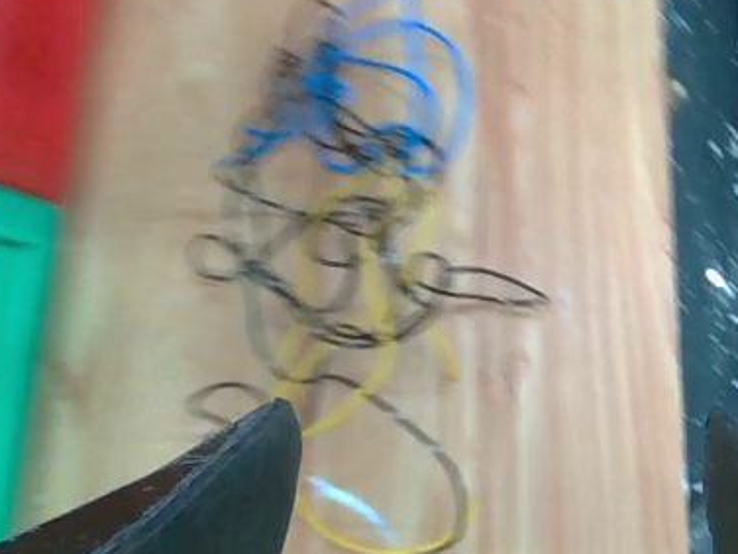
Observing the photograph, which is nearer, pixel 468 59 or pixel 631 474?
pixel 631 474

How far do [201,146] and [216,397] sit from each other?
89 mm

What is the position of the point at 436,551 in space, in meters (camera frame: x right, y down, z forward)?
(0.022, 0.089, 0.271)

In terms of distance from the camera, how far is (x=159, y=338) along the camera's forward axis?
0.298 m

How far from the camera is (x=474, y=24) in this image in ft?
1.040

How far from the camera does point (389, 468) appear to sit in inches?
10.98

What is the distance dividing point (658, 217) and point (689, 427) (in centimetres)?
7.5

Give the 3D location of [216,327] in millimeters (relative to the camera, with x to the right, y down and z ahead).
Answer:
(-50, 17, 297)

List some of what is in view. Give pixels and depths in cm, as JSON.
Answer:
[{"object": "snarl", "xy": [346, 240], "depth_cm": 30.0}]

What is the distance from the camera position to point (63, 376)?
0.298m

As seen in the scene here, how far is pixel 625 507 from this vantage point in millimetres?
267

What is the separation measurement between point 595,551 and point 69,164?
210 millimetres

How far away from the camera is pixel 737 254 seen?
0.959 feet

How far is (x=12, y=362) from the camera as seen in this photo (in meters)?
0.267

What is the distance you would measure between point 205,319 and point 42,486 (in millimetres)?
74

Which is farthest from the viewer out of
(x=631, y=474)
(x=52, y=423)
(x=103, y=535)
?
(x=52, y=423)

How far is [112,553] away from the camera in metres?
0.086

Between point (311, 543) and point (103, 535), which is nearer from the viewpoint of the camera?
point (103, 535)
